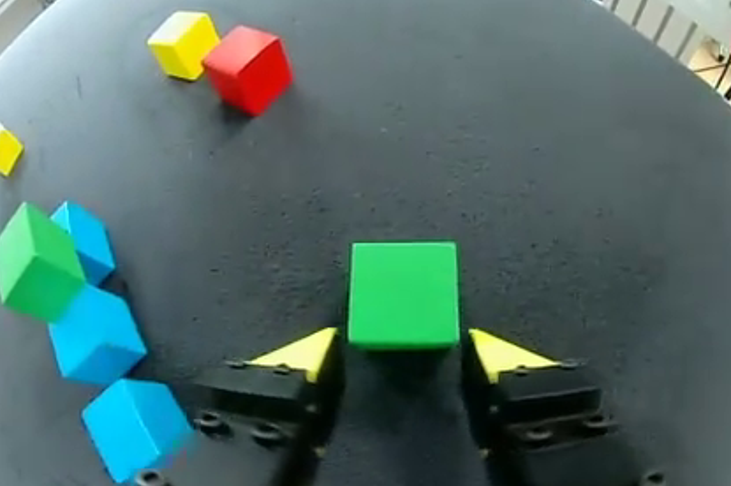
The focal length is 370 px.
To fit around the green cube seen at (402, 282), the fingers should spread 3.1 centimeters.
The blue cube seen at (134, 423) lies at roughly 8.2 centimeters from the camera.
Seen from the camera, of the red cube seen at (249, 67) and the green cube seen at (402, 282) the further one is the red cube.
